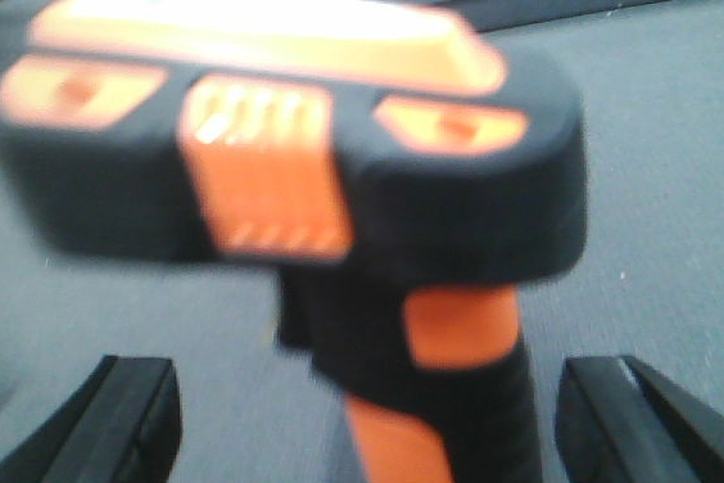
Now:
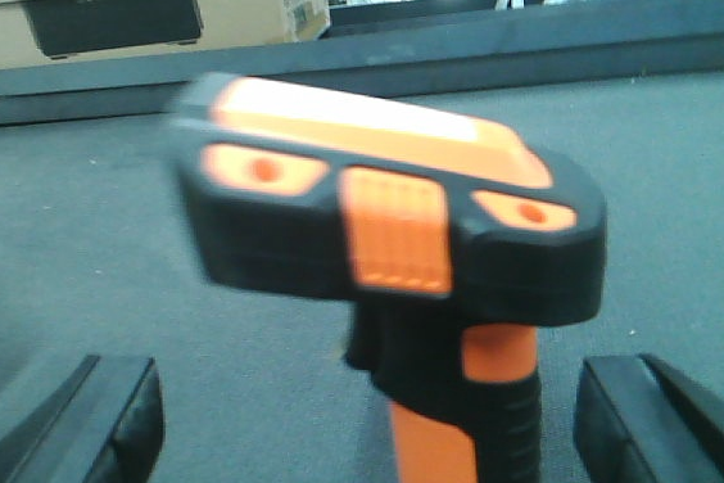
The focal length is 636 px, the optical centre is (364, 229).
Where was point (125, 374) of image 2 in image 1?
on the gripper
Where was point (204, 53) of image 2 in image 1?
hidden
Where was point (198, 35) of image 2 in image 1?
hidden
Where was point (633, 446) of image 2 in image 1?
on the gripper
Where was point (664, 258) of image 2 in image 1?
[653, 193]
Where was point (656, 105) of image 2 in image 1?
[635, 37]
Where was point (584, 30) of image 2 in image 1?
out of view
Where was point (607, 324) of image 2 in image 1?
[596, 268]
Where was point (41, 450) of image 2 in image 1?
on the gripper
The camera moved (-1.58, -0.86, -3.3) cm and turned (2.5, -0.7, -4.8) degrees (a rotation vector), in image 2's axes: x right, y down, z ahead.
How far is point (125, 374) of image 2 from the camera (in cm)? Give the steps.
Same point in image 1: it moves with the camera, so can't triangulate
Depth ≈ 10.8 cm
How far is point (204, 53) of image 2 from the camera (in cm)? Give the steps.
Same point in image 1: hidden, so can't triangulate
Depth ≈ 81.7 cm
